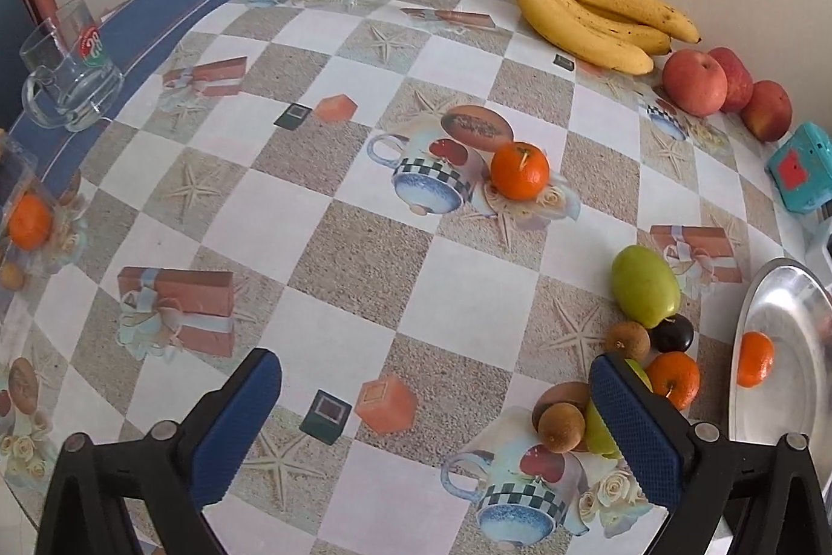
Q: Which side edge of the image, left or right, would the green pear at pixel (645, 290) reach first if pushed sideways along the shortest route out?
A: right
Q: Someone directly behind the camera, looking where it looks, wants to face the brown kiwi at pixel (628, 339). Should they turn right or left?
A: right
